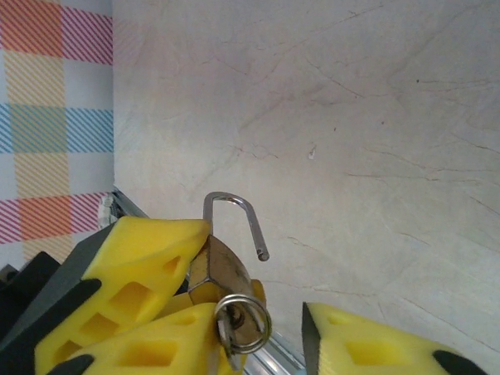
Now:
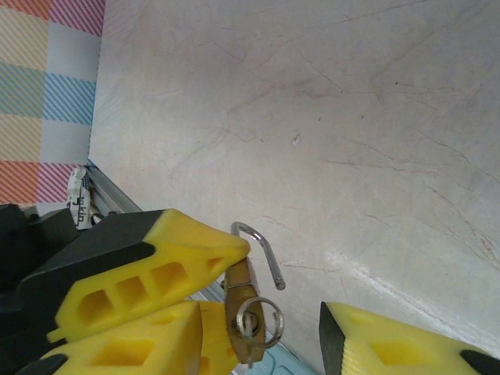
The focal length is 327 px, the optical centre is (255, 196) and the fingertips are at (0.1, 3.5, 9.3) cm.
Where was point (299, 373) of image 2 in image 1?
out of view
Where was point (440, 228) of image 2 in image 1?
[491, 246]
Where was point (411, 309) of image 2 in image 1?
[466, 341]
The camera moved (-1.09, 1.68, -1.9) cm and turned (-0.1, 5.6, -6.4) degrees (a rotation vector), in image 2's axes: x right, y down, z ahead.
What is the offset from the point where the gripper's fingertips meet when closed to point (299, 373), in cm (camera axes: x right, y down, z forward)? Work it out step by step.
Match in image 1: out of view, so can't triangulate
Depth ~ 24.5 cm
Right of the camera = (x - centre x) * depth / focal length = (299 - 255) * 24.5 / 327 = 3.3 cm
Down from the camera = (y - centre y) * depth / focal length = (373 - 196) * 24.5 / 327 = 13.3 cm
From the fingertips = (right, down, depth) - fingertips = (3.3, 13.3, 24.5) - (0.1, 3.5, 9.3) = (3.2, 9.8, 15.2) cm
Between the fingers? no
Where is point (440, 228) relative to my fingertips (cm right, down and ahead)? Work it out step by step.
Match in image 1: (491, 246)
Lens distortion: small
Without the rotation = (491, 246) rotated by (0.1, -5.6, 6.4) degrees = (439, 265)
Disparity in y = 265 - 228 = 37 px
Pixels from centre = 265 - 196 = 69 px
Depth = (focal length * move down - pixels from centre * move ahead) / disparity = (327 * 1.68 - 69 * (-1.9)) / 37 = (549.36 - (-131.1)) / 37 = 680.46 / 37 = 18.4 cm
Right of the camera = (x - centre x) * depth / focal length = (440 - 255) * 18.4 / 327 = 10.4 cm
Down from the camera = (y - centre y) * depth / focal length = (228 - 196) * 18.4 / 327 = 1.8 cm
From the fingertips = (right, down, depth) - fingertips = (10.4, 1.8, 18.4) - (0.1, 3.5, 9.3) = (10.3, -1.7, 9.1) cm
Between the fingers? no
